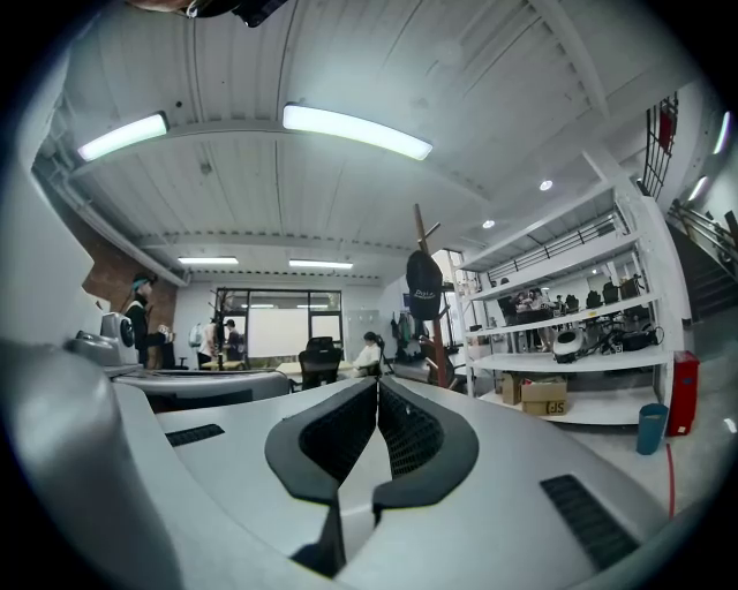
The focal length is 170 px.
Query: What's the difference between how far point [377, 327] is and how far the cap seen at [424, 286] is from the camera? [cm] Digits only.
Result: 392
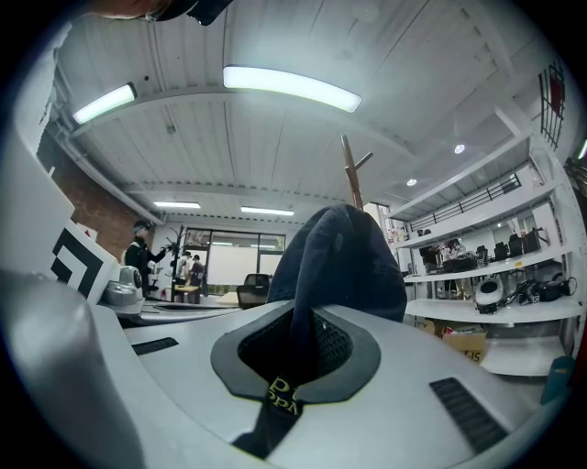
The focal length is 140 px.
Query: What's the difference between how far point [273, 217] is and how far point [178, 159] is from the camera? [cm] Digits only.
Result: 247
